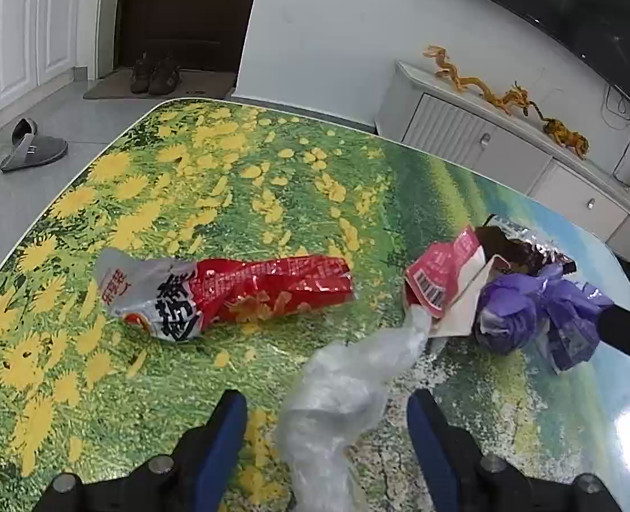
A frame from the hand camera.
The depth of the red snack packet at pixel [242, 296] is 143mm.
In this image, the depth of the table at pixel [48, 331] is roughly 125mm.
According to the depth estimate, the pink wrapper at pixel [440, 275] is 171mm from the camera.
